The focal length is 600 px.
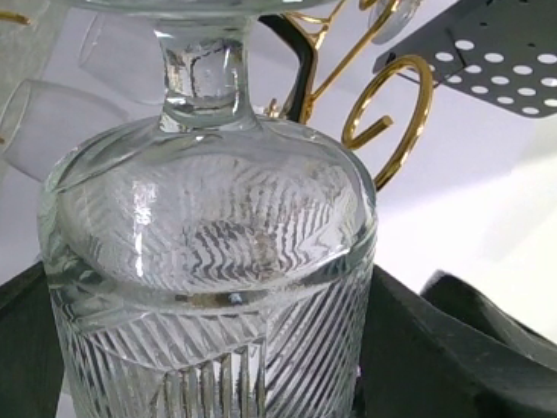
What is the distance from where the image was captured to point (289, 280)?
4.12 inches

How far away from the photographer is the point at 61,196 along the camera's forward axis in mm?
108

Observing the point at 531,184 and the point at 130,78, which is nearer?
the point at 130,78

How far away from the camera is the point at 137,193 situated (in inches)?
4.05

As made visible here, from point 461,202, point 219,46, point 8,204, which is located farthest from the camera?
point 461,202

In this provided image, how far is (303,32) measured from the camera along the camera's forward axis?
0.47 metres

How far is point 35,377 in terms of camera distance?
0.12m

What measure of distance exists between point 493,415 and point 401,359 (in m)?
0.04

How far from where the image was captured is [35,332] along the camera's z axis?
0.379 feet

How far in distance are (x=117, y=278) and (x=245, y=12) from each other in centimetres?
5.0

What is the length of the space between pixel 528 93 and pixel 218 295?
0.82 metres

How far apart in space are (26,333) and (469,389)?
0.258 feet

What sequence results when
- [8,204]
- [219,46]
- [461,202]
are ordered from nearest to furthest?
1. [219,46]
2. [8,204]
3. [461,202]

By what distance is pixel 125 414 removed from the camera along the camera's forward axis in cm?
11.3

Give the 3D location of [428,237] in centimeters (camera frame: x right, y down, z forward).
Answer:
(29.1, 5.6, 118.3)

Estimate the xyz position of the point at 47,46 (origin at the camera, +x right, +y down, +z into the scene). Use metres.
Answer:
(-0.344, -0.243, 0.862)

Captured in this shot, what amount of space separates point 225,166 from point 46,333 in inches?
2.16

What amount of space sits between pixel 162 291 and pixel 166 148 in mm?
25

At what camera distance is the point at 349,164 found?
0.12m

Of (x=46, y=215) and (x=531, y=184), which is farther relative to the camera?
(x=531, y=184)

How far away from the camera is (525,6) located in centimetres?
61.6

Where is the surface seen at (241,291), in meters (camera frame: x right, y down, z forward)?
(-0.007, 0.014, 0.102)

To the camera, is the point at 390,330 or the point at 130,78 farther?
the point at 130,78
